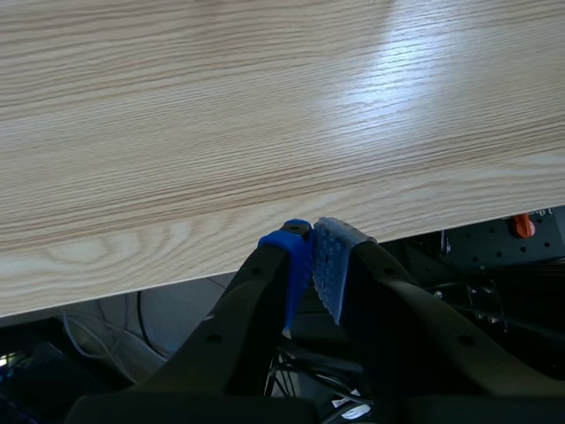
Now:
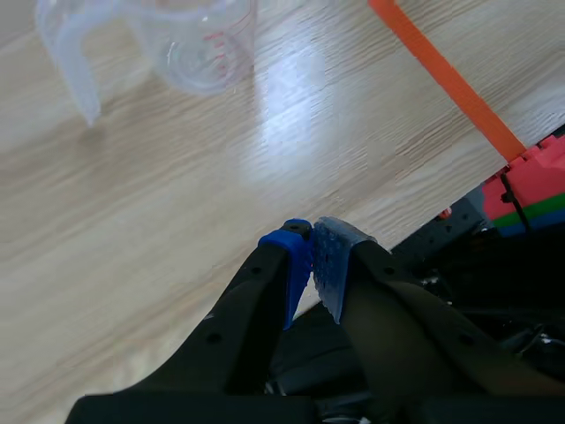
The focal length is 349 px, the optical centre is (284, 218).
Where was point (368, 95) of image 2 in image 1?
[518, 54]
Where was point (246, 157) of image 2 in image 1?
[357, 74]
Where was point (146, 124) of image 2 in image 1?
[268, 4]
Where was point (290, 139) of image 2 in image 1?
[410, 71]
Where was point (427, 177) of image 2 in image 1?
[547, 167]
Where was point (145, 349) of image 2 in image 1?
[190, 220]
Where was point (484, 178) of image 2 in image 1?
out of view
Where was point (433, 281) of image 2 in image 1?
[485, 292]
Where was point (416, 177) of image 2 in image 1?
[533, 162]
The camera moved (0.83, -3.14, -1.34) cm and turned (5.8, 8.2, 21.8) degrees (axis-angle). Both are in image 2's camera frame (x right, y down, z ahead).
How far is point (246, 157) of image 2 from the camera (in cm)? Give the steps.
Match in image 1: (357, 74)
Lens distortion: small
Corrected for the turn = (357, 74) rotated by (-5.8, -8.2, -21.8) degrees = (256, 107)
Parallax in y = 107 − 157 = -50 px
Pixels from centre = 107 − 218 = -111 px
Depth = (focal length × move down − pixels from centre × move ahead) ÷ parallax = (349 × (-3.14) − (-111) × (-1.34)) ÷ (-50) = (-1095.86 − 148.74) ÷ (-50) = -1244.6 ÷ (-50) = 24.9 cm
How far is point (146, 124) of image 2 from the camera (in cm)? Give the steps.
Match in image 1: (268, 4)
Lens distortion: small
Corrected for the turn = (268, 4) rotated by (-5.8, -8.2, -21.8) degrees = (150, 73)
Parallax in y = 73 − 124 = -51 px
Pixels from centre = 73 − 218 = -145 px
Depth = (focal length × move down − pixels from centre × move ahead) ÷ parallax = (349 × (-3.14) − (-145) × (-1.34)) ÷ (-51) = (-1095.86 − 194.3) ÷ (-51) = -1290.16 ÷ (-51) = 25.3 cm
